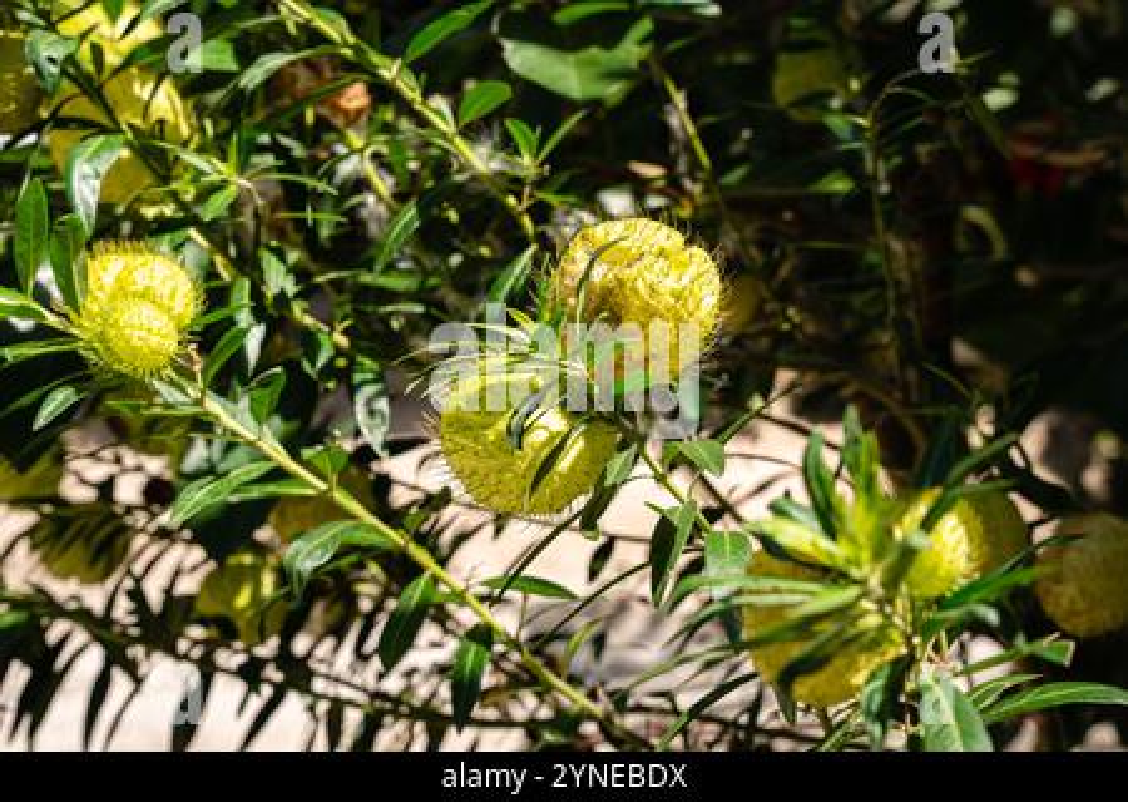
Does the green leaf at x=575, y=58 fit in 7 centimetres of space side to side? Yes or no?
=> Yes
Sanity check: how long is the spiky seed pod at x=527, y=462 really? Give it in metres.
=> About 0.059 metres
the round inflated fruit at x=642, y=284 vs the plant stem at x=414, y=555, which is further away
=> The plant stem
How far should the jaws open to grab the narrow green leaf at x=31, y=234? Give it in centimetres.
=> About 1.2 centimetres
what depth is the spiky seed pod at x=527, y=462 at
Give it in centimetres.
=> About 93.3 centimetres
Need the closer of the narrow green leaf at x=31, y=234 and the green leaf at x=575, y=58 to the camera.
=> The narrow green leaf
